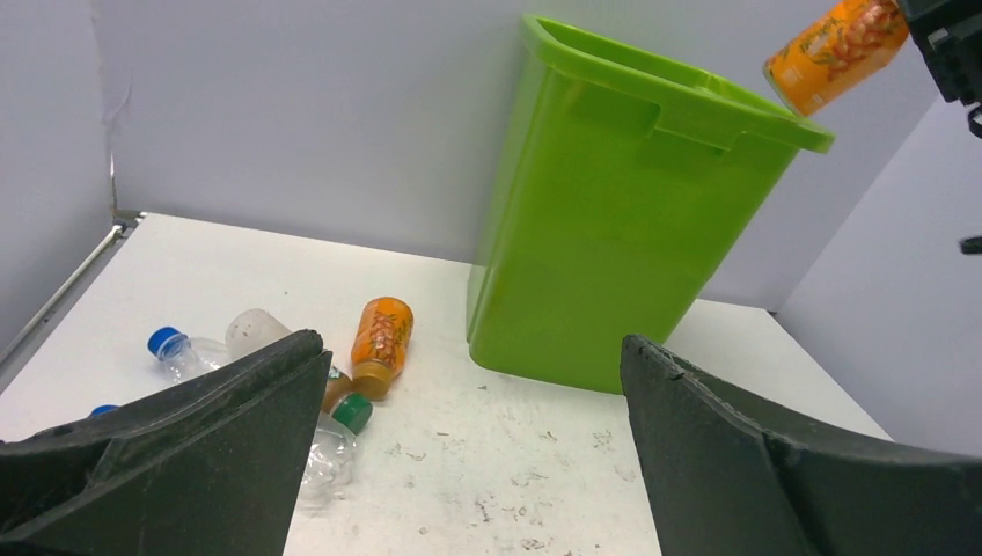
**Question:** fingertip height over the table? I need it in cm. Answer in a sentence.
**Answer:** The tips are 32.5 centimeters up.

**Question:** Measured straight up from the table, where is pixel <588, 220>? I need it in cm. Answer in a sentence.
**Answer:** It's 23.1 centimeters up.

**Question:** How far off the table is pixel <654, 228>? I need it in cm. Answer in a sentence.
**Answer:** It's 24.1 centimeters up.

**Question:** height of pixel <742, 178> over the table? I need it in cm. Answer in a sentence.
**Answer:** Its height is 31.5 centimeters.

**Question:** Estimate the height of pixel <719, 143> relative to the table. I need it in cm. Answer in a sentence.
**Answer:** Its height is 34.1 centimeters.

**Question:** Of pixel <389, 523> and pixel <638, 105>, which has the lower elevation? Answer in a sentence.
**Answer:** Pixel <389, 523> is lower.

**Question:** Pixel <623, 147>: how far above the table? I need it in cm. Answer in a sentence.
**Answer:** Its height is 31.1 centimeters.

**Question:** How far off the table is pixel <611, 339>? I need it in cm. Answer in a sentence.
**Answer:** It's 8.8 centimeters up.

